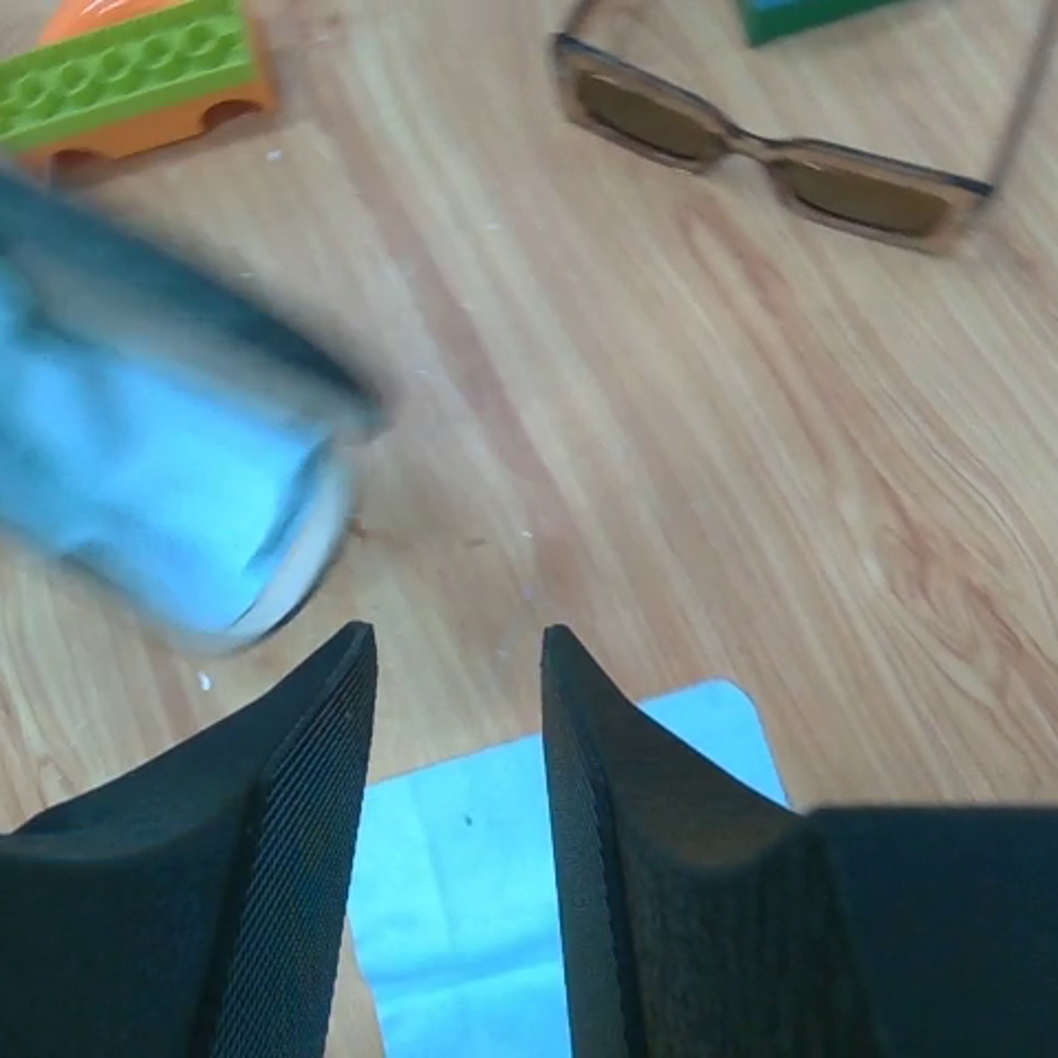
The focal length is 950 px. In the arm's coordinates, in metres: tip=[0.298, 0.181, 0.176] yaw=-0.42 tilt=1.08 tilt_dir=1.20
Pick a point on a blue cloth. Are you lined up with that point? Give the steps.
Blue cloth: at (452, 920)
Spot straight below the gripper: (529, 687)
Gap right in the picture ≈ -0.024 m
Gap up in the picture ≈ -0.072 m
Picture right, in the arm's axes = (cos(yaw), sin(yaw)) = (cos(-0.42), sin(-0.42)) = (0.913, -0.408)
Picture up, in the arm's axes = (-sin(yaw), cos(yaw)) = (0.408, 0.913)
Move = gap right · picture right + gap up · picture up = -0.024 · (0.913, -0.408) + (-0.072) · (0.408, 0.913) = (-0.051, -0.056) m
Goal = tip + move = (0.298, 0.181) + (-0.051, -0.056) = (0.247, 0.125) m
Length of the move = √((-0.051)² + (-0.056)²) = 0.076 m
Lined up (within 0.02 m)? 0.076 ≥ 0.02, so no
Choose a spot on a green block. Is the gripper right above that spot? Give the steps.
Green block: at (168, 56)
Spot straight below the gripper: (529, 687)
Gap right in the picture ≈ -0.123 m
Gap up in the picture ≈ 0.219 m
Picture right, in the arm's axes = (cos(yaw), sin(yaw)) = (cos(-0.42), sin(-0.42)) = (0.913, -0.408)
Picture up, in the arm's axes = (-sin(yaw), cos(yaw)) = (0.408, 0.913)
Move = gap right · picture right + gap up · picture up = -0.123 · (0.913, -0.408) + 0.219 · (0.408, 0.913) = (-0.023, 0.250) m
Goal = tip + move = (0.298, 0.181) + (-0.023, 0.250) = (0.275, 0.431) m
Length of the move = √((-0.023)² + 0.250²) = 0.251 m
Lined up (within 0.02 m)? 0.251 ≥ 0.02, so no
